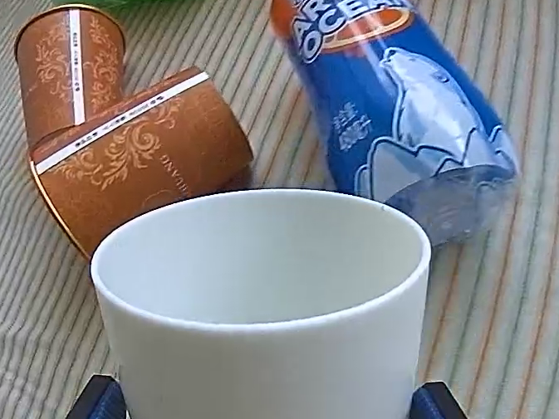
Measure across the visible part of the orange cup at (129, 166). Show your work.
Actual size ≈ 8.5 cm
Edges: (49, 207), (233, 115)
Size in pixels = √((233 - 49)² + (207 - 115)²) = 206 px
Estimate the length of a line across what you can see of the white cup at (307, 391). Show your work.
Actual size ≈ 6.1 cm
Edges: (119, 371), (409, 403)
Size in pixels = √((409 - 119)² + (403 - 371)²) = 292 px
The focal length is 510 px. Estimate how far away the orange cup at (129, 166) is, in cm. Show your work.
Depth = focal length · actual size / size in pixels = 510 · 8.5 / 206 = 21.0 cm
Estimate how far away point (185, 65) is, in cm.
28.9
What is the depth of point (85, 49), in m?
0.253
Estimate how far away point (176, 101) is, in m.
0.203
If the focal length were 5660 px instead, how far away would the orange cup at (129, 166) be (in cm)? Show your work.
Depth = focal length · actual size / size in pixels = 5660 · 8.5 / 206 = 233.5 cm
